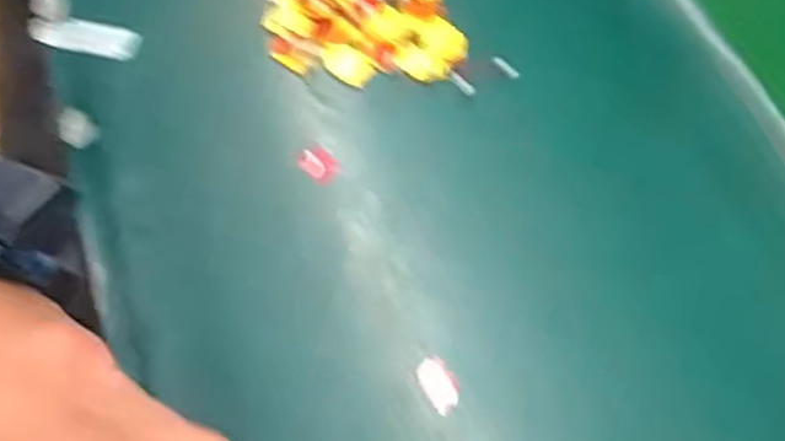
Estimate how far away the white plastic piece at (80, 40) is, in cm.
48.4
